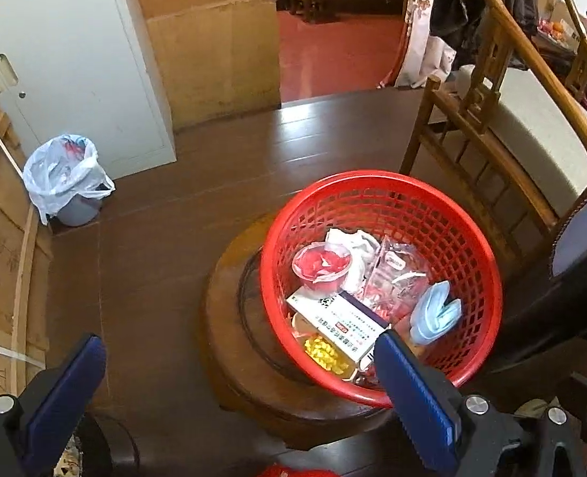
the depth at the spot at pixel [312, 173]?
1.129 m
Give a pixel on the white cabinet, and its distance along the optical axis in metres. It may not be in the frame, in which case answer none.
[36, 33], 0.536 m
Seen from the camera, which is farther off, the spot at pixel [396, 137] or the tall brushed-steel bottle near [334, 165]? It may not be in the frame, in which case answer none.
none
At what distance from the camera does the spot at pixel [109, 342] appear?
0.747 m
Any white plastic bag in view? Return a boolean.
true
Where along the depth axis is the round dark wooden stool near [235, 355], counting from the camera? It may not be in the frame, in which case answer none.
0.381 m
